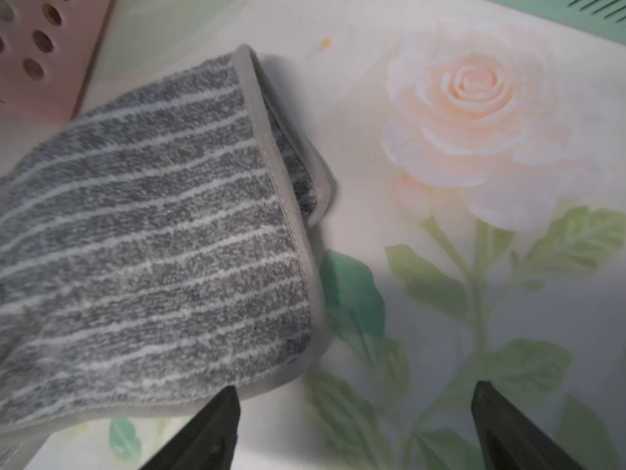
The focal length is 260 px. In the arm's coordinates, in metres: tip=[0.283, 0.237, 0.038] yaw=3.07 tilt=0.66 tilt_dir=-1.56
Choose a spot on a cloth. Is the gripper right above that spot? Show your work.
Cloth: pixel (145, 288)
Spot straight below the gripper: (352, 369)
Error right in the picture ~ -0.091 m
Error up in the picture ~ 0.035 m
Picture right, in the arm's axes = (cos(yaw), sin(yaw)) = (cos(3.07), sin(3.07)) = (-0.997, 0.072)
Picture up, in the arm's axes = (-sin(yaw), cos(yaw)) = (-0.072, -0.997)
Move = error right * picture right + error up * picture up = -0.091 * (-0.997, 0.072) + 0.035 * (-0.072, -0.997) = (0.088, -0.041) m
New position = tip + move = (0.283, 0.237) + (0.088, -0.041) = (0.371, 0.196) m
Distance to move = sqrt(0.088**2 + (-0.041)**2) = 0.097 m
Lined up (within 0.02 m)? 0.097 >= 0.02, so no
